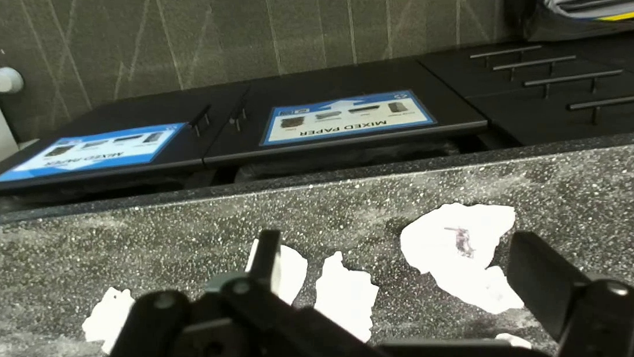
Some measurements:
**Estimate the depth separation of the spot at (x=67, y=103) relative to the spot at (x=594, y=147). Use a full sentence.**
The extra depth of the spot at (x=67, y=103) over the spot at (x=594, y=147) is 34.3 inches.

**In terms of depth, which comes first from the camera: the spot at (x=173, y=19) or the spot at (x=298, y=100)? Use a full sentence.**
Between the spot at (x=173, y=19) and the spot at (x=298, y=100), the one that comes first in depth is the spot at (x=298, y=100).

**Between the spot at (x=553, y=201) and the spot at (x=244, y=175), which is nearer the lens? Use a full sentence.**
The spot at (x=244, y=175) and the spot at (x=553, y=201) differ in depth, and the closer of them is the spot at (x=553, y=201).

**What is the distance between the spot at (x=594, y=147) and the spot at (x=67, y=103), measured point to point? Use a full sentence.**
The segment joining the spot at (x=594, y=147) and the spot at (x=67, y=103) has a length of 56.3 inches.

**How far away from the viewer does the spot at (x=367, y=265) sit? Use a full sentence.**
The range from the camera to the spot at (x=367, y=265) is 22.0 inches.

